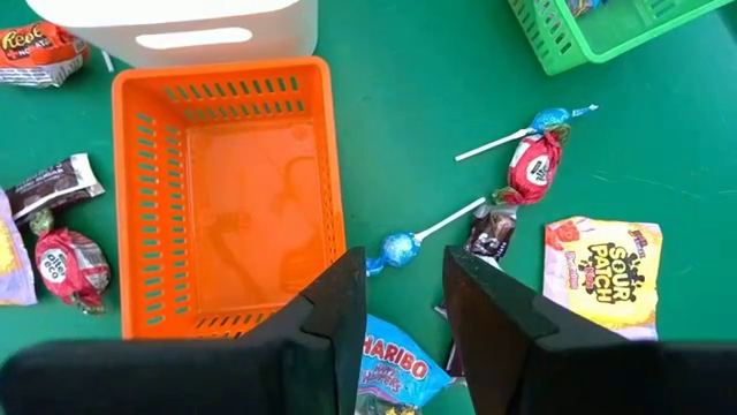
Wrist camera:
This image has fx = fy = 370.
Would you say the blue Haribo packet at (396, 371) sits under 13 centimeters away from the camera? No
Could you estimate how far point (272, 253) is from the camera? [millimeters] 243
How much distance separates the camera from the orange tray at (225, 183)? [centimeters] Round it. 25
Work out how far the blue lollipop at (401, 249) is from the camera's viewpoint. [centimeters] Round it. 23
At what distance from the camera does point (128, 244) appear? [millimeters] 187
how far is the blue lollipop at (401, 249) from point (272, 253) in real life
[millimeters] 83
